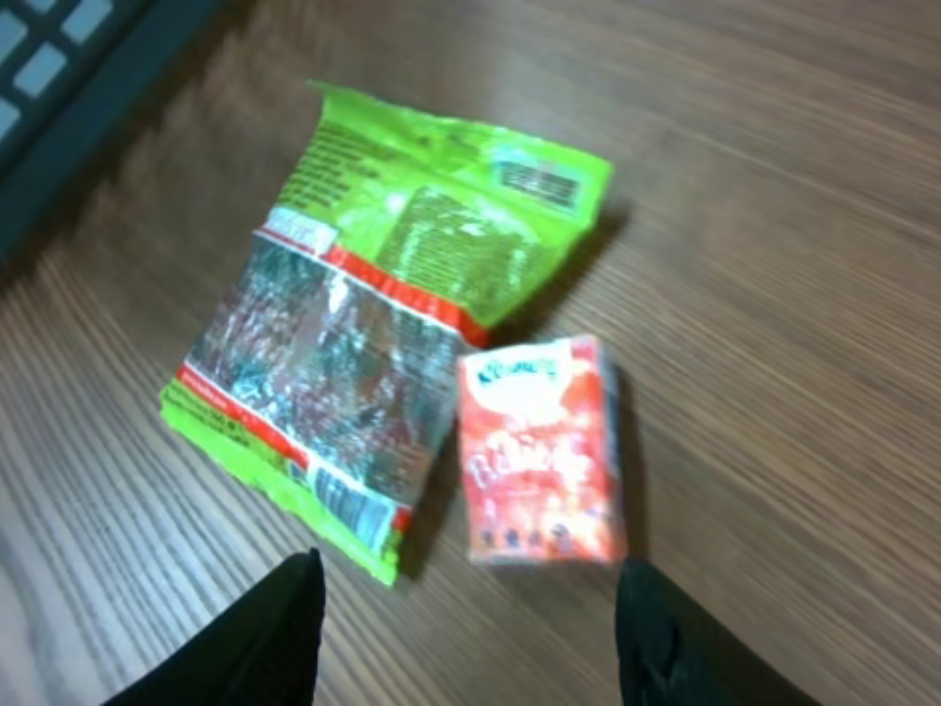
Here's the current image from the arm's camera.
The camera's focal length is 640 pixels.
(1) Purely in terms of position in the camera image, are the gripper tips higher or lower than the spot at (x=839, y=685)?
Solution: higher
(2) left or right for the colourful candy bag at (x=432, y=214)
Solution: left
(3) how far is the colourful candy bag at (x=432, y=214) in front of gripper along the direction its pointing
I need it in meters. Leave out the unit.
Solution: 0.181
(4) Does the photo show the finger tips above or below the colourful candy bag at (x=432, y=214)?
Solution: below
